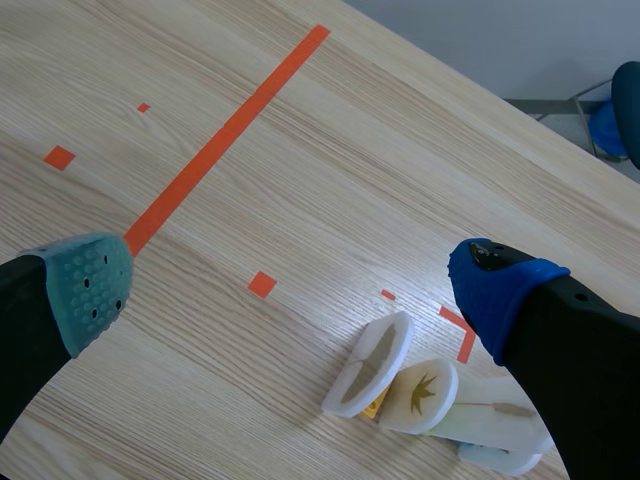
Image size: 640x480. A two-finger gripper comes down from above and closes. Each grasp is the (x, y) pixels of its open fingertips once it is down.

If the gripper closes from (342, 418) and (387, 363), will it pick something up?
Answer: No

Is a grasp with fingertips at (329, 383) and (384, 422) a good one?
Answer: Yes

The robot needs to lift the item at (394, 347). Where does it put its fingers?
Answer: [[356, 420], [402, 306]]

